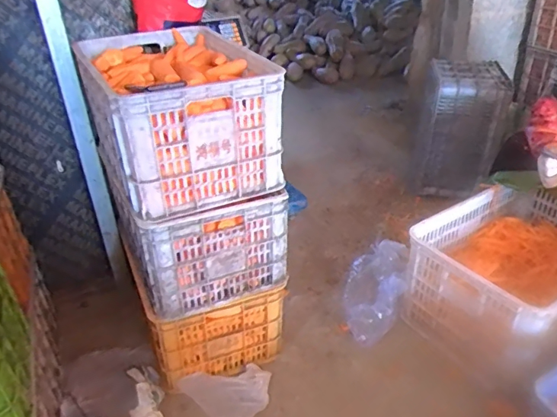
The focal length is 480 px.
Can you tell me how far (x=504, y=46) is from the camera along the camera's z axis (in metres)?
2.144

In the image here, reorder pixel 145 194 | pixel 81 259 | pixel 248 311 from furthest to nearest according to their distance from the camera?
pixel 81 259 > pixel 248 311 > pixel 145 194

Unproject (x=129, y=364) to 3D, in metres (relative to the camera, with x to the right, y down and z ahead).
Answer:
(-0.414, 0.433, 1.343)

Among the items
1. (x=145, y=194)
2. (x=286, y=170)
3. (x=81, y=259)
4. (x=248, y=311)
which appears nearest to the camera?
(x=145, y=194)

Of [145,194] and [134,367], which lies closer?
[145,194]

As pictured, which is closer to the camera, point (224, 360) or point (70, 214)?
point (224, 360)

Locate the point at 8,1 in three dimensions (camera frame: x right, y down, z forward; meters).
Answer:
(-0.767, -0.591, 1.392)

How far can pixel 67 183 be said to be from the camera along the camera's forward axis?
1438 mm

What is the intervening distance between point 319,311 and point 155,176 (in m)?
0.731

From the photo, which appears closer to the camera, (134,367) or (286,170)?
(134,367)

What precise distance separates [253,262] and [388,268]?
63.1 centimetres

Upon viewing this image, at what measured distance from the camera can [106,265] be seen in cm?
157.6

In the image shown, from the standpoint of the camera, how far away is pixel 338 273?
1.694 m

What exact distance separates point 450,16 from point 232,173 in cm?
166.6

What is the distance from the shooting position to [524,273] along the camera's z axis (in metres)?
1.431

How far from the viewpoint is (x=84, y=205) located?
1463 millimetres

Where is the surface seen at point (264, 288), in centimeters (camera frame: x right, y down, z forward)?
(-3.4, 20.6, 122.0)

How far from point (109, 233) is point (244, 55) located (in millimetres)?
695

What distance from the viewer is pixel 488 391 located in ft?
3.855

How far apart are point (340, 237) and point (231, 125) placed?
93.3 cm

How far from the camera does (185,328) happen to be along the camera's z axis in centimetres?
118.4

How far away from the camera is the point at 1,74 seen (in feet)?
4.511

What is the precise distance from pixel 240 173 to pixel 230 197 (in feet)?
0.195
